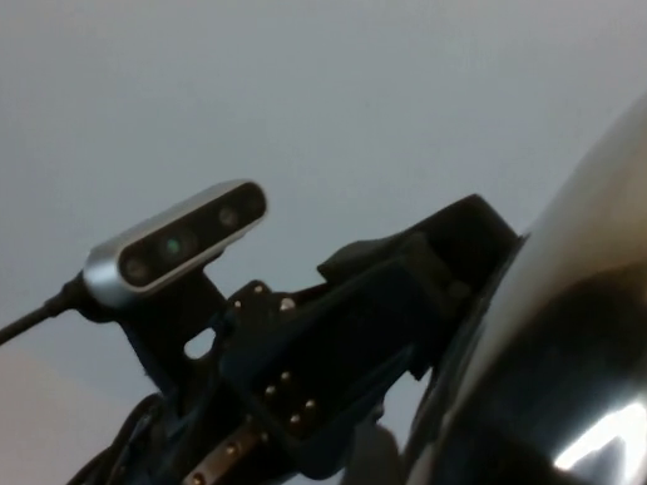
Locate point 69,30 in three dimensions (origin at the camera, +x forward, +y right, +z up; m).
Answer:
(0.795, -0.263, 0.220)

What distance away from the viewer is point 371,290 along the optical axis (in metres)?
0.223

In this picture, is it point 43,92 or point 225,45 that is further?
point 43,92

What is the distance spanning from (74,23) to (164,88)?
110 millimetres

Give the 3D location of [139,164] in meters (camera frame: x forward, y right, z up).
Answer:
(0.874, -0.211, 0.090)

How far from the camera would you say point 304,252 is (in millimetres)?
896

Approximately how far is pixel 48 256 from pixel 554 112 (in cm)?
66.5

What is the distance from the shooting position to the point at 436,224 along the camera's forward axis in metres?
0.253

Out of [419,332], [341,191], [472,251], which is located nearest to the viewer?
[419,332]

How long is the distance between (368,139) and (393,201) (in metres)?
0.078

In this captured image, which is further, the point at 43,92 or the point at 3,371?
the point at 3,371

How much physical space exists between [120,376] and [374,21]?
1.878ft

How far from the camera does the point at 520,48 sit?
65.1 centimetres

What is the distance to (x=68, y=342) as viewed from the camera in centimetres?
98.1

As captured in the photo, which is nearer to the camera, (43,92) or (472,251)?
(472,251)

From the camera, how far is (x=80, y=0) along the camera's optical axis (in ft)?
2.527

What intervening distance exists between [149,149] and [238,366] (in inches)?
26.17

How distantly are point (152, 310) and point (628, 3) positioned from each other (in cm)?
47.3

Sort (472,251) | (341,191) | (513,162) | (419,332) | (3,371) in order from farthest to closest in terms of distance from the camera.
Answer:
(3,371) → (341,191) → (513,162) → (472,251) → (419,332)

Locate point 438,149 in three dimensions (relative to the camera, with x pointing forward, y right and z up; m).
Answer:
(0.752, 0.112, 0.090)

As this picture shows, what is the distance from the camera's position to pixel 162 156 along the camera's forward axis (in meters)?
0.858

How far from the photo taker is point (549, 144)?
2.324 ft

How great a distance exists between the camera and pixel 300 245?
88.9 cm
